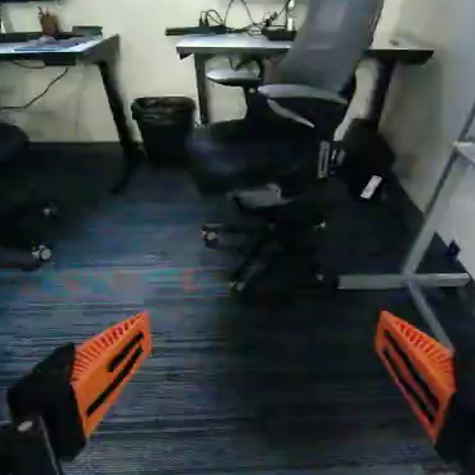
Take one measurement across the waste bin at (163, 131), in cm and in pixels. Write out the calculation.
True span ≈ 41.6 cm
Endpoints: (163, 97), (163, 164)
Span in pixels = 164 − 97 = 67 px
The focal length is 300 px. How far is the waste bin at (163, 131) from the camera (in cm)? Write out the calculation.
Distance = focal length × true span ÷ span in pixels = 300 × 41.6 ÷ 67 = 186.3 cm
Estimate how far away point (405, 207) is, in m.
1.710
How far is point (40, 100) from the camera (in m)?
1.966
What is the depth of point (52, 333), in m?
1.120
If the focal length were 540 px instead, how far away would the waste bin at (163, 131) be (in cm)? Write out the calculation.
Distance = focal length × true span ÷ span in pixels = 540 × 41.6 ÷ 67 = 335.3 cm
